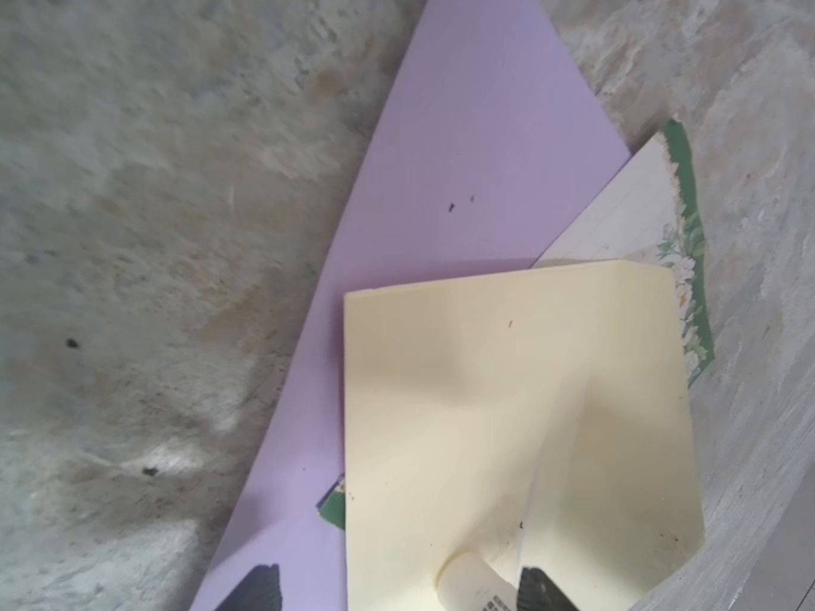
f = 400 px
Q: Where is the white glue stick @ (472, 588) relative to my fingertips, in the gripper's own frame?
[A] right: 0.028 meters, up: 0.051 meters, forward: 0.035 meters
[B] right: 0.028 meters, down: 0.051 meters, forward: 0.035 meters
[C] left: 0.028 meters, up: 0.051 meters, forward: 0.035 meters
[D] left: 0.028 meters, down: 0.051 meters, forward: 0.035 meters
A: B
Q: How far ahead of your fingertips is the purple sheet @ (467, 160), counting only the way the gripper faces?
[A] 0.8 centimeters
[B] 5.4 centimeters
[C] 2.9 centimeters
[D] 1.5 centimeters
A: B
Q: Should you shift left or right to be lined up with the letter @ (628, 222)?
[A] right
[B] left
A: A
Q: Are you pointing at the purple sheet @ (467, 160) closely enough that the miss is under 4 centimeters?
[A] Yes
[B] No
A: B
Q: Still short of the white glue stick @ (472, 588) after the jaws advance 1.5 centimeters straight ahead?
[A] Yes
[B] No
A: A
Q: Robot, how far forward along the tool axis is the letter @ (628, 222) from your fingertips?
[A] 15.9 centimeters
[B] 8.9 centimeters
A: B
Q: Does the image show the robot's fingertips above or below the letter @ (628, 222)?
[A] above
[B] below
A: B
